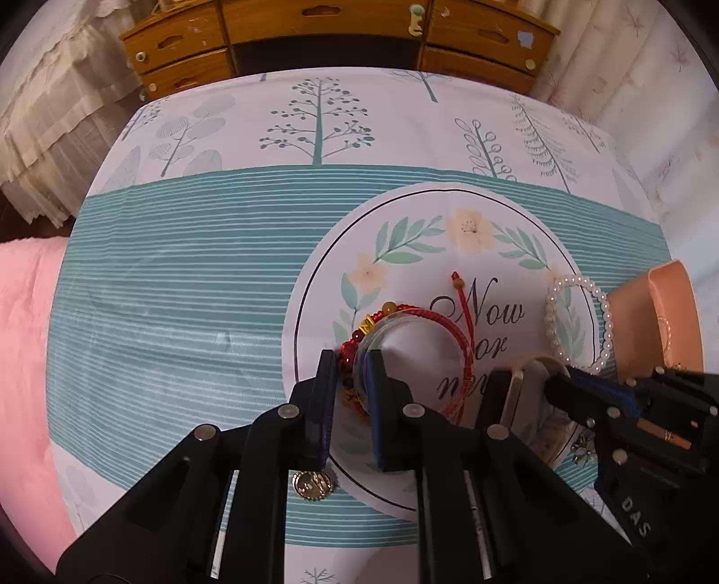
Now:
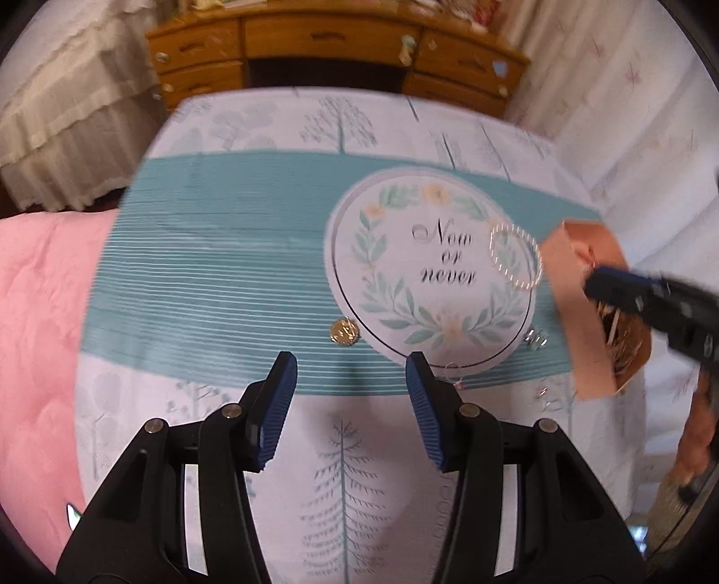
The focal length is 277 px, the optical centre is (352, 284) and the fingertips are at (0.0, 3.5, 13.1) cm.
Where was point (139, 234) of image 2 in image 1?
[71, 309]
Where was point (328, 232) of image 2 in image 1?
[290, 320]
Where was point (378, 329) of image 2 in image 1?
[365, 477]
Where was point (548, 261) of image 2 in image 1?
[617, 325]
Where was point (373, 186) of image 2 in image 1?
[367, 224]
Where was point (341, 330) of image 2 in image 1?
[310, 483]
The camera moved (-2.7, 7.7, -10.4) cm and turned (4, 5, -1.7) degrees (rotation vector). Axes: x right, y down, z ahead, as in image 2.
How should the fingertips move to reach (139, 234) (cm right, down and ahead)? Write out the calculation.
Same point in image 1: (71, 309)
Lens distortion: too large to triangulate
Depth ≈ 23.0 cm
Right of the camera ≈ -22.9 cm
Down from the camera ≈ -5.3 cm
Offset = (right, down, depth) - fingertips = (-22.9, -5.3, 23.0) - (0.0, 3.5, 13.1) = (-22.9, -8.8, 9.9) cm
Between the fingers? no
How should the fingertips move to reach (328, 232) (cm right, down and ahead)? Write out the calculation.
Same point in image 1: (290, 320)
Lens distortion: small
Corrected for the turn = (290, 320) rotated by (-4, -5, 1.7) degrees = (262, 339)
Shift in y = 339 - 232 = 107 px
Pixels from centre = 339 - 284 = 55 px
Depth = (focal length × move down - pixels from centre × move ahead) / shift = (277 × 7.7 - 55 × (-10.4)) / 107 = (2132.9 - (-572)) / 107 = 2704.9 / 107 = 25.3 cm
Right of the camera = (x - centre x) × depth / focal length = (328 - 352) × 25.3 / 277 = -2.2 cm
Down from the camera = (y - centre y) × depth / focal length = (232 - 284) × 25.3 / 277 = -4.7 cm
Offset = (right, down, depth) - fingertips = (-2.2, -4.7, 25.3) - (0.0, 3.5, 13.1) = (-2.2, -8.2, 12.2) cm
Between the fingers? no
